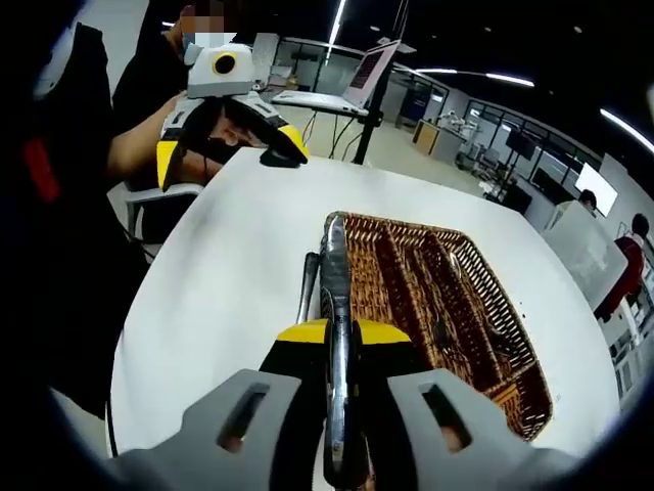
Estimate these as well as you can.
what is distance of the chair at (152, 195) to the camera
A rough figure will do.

40 centimeters

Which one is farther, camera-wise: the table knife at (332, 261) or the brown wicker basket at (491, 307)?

the brown wicker basket

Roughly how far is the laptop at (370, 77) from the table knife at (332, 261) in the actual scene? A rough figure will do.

62 centimeters

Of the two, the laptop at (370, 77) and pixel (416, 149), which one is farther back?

pixel (416, 149)

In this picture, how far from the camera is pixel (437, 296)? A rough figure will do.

27 centimeters

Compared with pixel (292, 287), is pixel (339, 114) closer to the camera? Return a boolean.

false

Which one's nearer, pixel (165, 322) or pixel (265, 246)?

pixel (165, 322)

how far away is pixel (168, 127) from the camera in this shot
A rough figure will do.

14 centimeters

